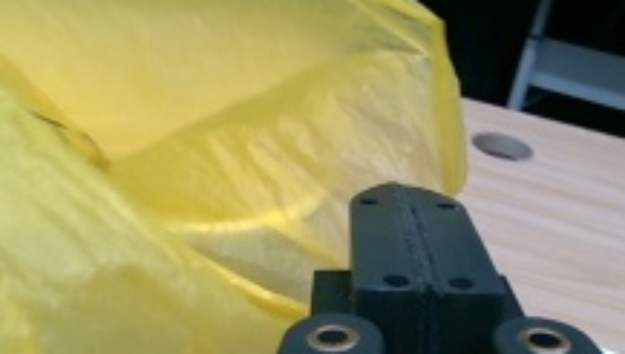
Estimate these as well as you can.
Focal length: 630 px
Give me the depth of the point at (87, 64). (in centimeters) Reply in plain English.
Roughly 19.1cm.
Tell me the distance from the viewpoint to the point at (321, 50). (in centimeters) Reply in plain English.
The point at (321, 50) sits about 18.3cm away.
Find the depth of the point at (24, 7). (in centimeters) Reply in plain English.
That's 19.0cm.
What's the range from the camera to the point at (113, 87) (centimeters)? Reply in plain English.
19.1cm, roughly.
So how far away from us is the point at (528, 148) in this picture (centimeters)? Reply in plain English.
It's about 49.8cm away.
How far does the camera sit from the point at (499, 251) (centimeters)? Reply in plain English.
That's 36.6cm.
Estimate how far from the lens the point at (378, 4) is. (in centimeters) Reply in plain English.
18.1cm.
